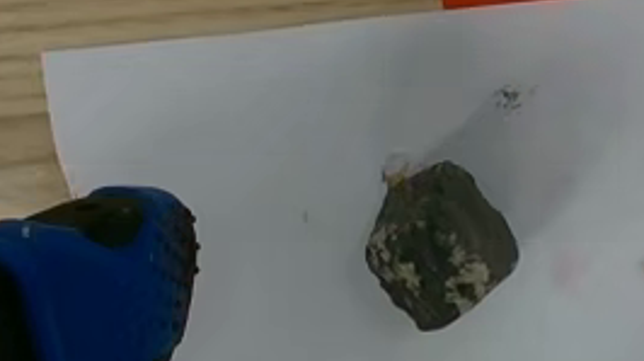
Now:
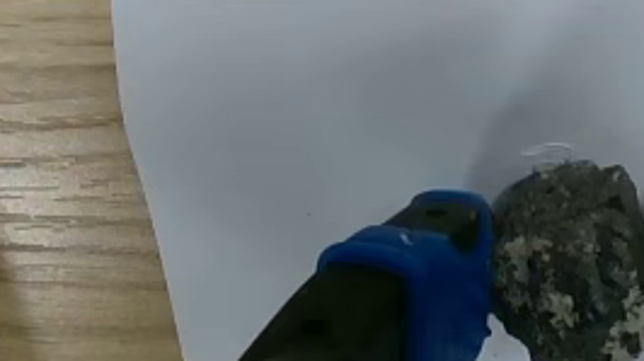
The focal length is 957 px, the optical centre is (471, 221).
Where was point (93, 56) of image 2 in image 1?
[32, 107]
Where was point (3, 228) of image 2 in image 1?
out of view
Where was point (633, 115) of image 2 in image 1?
[453, 121]
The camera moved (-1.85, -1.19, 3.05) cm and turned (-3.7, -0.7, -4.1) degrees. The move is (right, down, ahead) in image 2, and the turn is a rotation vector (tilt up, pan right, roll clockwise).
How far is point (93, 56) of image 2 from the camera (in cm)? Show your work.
Match in image 1: (32, 107)
Lens distortion: small
Corrected for the turn = (32, 107) rotated by (3.7, 0.7, 4.1) degrees = (53, 14)
Shift in y = 14 - 56 = -42 px
Pixels from centre = 14 - 221 = -207 px
Depth = (focal length * move down - pixels from centre * move ahead) / shift = (957 * (-1.19) - (-207) * 3.05) / (-42) = (-1138.83 - (-631.35)) / (-42) = -507.48 / (-42) = 12.1 cm
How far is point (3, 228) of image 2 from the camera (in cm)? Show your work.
Match in image 1: out of view, so can't triangulate
Depth: about 12.6 cm
